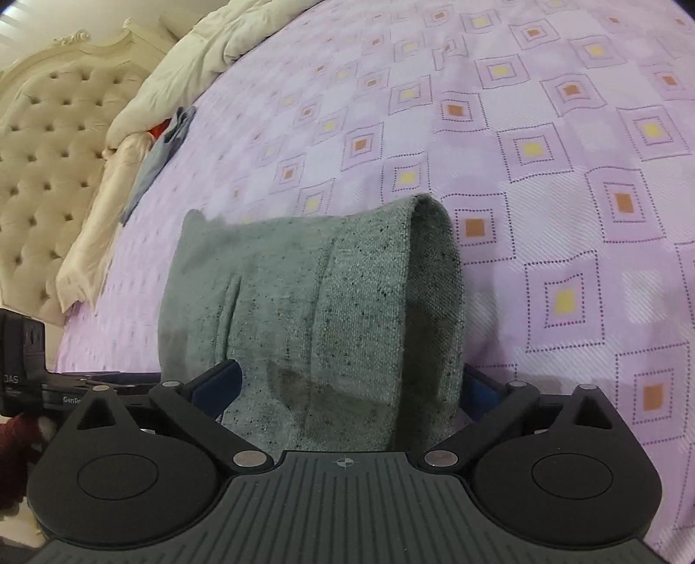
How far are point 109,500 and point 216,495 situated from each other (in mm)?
21

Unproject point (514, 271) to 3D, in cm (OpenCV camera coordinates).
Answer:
(8.0, -1.0, 14.4)

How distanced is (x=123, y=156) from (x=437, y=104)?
99.3 centimetres

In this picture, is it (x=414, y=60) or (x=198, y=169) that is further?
(x=198, y=169)

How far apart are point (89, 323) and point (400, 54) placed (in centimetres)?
87.6

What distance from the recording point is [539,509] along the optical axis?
40 millimetres

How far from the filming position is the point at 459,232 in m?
0.17

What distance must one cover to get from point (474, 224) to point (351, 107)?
0.18m

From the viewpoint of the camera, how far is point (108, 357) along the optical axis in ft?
1.49

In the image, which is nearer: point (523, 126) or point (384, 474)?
point (384, 474)

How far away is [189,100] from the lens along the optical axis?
2.494 feet

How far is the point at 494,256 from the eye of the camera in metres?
0.15

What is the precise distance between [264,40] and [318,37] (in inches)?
13.21

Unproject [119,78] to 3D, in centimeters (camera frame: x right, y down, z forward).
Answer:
(-104.9, -97.9, 96.8)

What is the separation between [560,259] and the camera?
0.426 feet

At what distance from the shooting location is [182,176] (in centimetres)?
48.1

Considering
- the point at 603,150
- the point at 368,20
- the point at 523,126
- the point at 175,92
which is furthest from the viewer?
the point at 175,92

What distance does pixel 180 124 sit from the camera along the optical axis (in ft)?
2.04

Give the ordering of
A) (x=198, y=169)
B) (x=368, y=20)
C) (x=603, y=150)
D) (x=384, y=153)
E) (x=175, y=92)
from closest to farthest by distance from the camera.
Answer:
(x=603, y=150) < (x=384, y=153) < (x=368, y=20) < (x=198, y=169) < (x=175, y=92)

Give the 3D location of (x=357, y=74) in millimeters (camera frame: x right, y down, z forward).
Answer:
(9, -225, 285)

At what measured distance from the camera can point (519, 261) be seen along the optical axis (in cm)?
14.3

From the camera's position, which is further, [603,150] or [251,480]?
[603,150]

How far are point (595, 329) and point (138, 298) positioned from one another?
51.7cm
